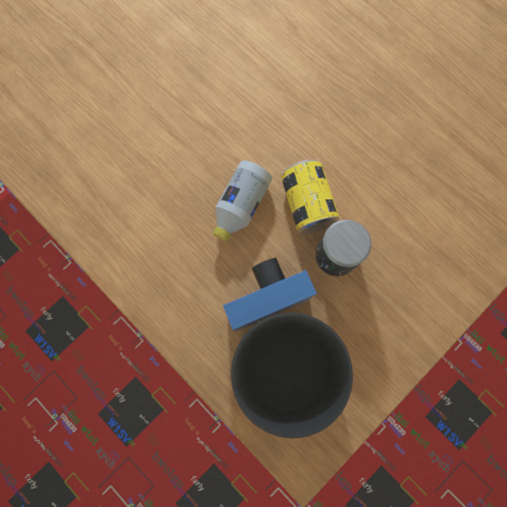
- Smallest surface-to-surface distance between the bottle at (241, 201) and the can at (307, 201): 1.5 centimeters
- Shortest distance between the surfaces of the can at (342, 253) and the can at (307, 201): 1.3 centimeters
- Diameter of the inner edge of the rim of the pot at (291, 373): 16.3 centimeters
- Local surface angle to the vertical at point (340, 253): 90°
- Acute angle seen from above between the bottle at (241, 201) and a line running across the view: 63°
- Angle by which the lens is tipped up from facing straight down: 11°
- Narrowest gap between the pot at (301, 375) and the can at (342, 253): 9.0 centimeters
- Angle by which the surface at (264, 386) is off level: 0°
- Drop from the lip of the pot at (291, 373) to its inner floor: 12.6 centimeters
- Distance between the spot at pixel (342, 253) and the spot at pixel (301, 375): 22.0 centimeters
